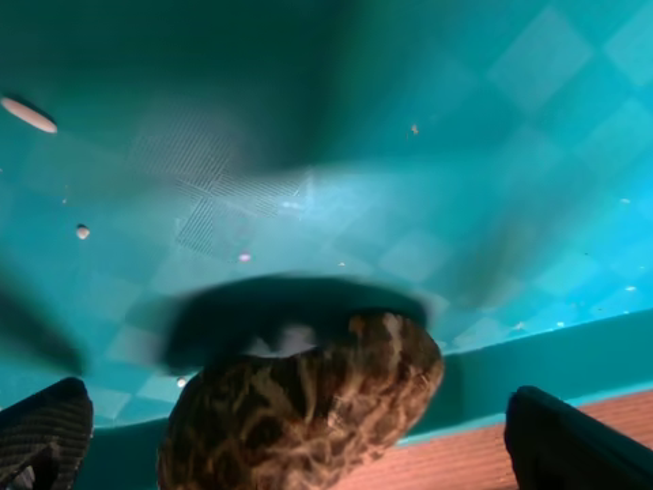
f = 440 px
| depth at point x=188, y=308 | 88 millimetres. |
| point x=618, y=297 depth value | 115 millimetres. |
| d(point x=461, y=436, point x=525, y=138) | 128 millimetres. |
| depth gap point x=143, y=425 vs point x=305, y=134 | 47 millimetres. |
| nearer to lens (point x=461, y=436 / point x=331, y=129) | Point x=331, y=129. |
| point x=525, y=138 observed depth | 76 millimetres. |
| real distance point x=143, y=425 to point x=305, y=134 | 93 millimetres. |
